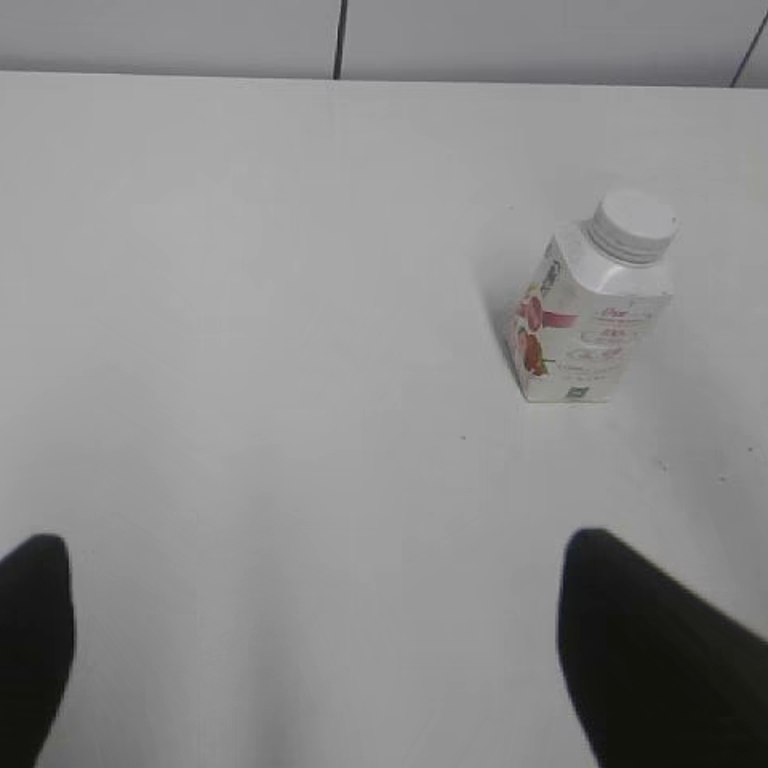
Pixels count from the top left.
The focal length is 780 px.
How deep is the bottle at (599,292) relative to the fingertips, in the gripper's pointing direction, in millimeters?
266 millimeters.
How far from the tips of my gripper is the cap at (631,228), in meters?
0.304 meters.
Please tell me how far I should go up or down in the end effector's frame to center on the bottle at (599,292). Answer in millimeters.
Down by 30 millimeters.
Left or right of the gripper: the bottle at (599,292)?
Right.
